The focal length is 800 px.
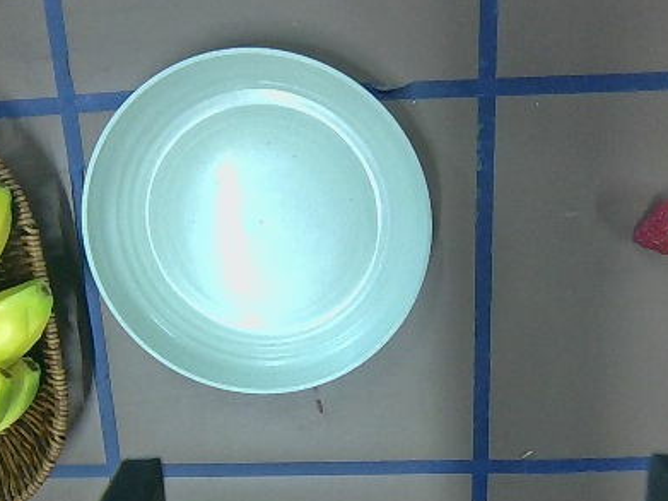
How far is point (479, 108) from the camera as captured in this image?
451 mm

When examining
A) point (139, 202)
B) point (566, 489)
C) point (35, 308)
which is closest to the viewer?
point (35, 308)

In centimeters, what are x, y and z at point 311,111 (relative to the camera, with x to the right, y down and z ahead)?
(-1.2, -7.7, 44.8)

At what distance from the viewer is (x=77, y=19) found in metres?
0.453

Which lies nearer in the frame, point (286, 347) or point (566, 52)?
point (566, 52)

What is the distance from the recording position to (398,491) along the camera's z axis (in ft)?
1.693

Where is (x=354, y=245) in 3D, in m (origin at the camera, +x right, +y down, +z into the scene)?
(0.012, -0.003, 0.466)

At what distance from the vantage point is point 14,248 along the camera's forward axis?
0.452 meters

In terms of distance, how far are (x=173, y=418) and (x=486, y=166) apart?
0.251m

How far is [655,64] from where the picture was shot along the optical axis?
17.29 inches

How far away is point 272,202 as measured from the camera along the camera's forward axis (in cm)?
46.5

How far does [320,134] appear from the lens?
45.2 centimetres

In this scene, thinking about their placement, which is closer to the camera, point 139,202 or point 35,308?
point 35,308

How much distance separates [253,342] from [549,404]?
0.188 metres

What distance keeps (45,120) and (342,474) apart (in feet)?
0.932

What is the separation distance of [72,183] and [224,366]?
141mm

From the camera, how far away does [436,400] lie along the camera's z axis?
49.8 centimetres

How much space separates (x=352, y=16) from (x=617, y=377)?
0.267 metres

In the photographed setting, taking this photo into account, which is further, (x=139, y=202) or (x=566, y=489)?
(x=566, y=489)

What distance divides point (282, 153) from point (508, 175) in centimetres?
13.0

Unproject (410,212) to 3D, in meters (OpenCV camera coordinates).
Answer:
(0.043, -0.021, 0.450)

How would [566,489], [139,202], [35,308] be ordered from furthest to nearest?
[566,489] → [139,202] → [35,308]

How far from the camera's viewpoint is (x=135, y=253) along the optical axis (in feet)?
1.542
